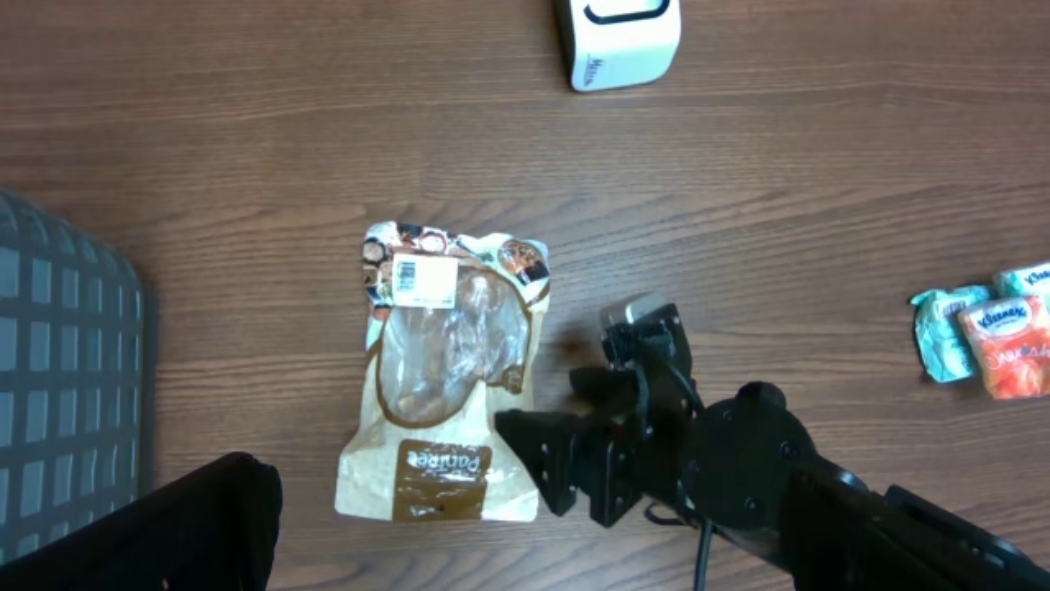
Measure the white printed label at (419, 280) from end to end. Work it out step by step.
True span ≈ 4.8 cm
Edge pixels: (392, 279), (455, 283)
Span in pixels = √((455 - 392)² + (283 - 279)²) = 63 px
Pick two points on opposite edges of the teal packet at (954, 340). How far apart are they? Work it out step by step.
True span ≈ 7.3 cm
Edge pixels: (951, 293), (958, 378)
Span in pixels = √((958 - 951)² + (378 - 293)²) = 85 px
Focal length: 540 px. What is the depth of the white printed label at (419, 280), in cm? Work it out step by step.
Depth = focal length · true span / span in pixels = 540 · 4.8 / 63 = 41.1 cm
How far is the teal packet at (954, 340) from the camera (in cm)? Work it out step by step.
Depth = focal length · true span / span in pixels = 540 · 7.3 / 85 = 46.4 cm
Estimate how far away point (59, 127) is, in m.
0.43
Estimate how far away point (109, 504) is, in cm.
34.4
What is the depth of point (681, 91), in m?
0.48
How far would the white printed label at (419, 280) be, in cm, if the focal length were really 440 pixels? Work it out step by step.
Depth = focal length · true span / span in pixels = 440 · 4.8 / 63 = 33.5 cm
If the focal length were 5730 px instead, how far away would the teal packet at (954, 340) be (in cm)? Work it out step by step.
Depth = focal length · true span / span in pixels = 5730 · 7.3 / 85 = 492.1 cm
